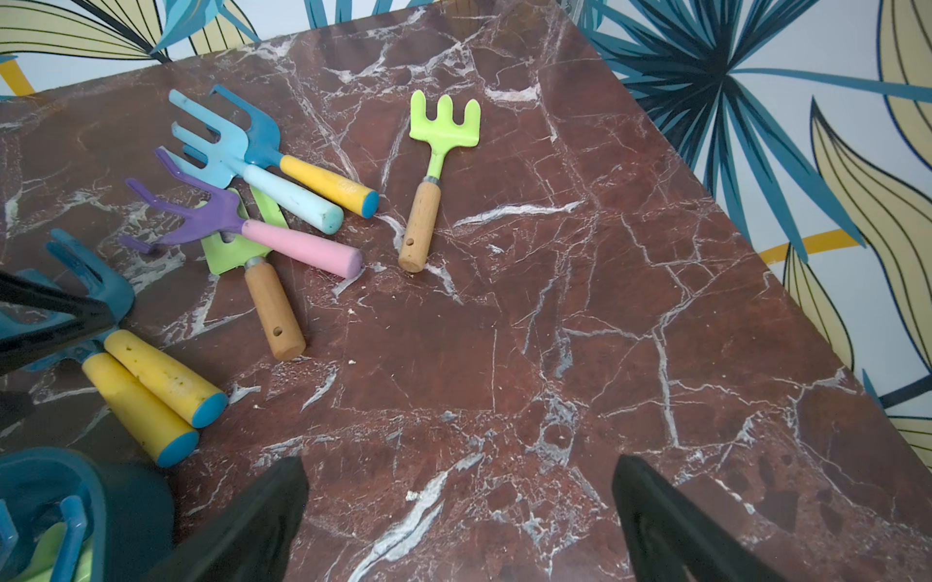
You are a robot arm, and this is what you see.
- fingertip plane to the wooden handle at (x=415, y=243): 19.9 centimeters
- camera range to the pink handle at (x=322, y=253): 27.4 centimeters
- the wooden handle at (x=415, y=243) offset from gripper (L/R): 3.7 centimeters to the left
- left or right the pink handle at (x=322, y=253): left
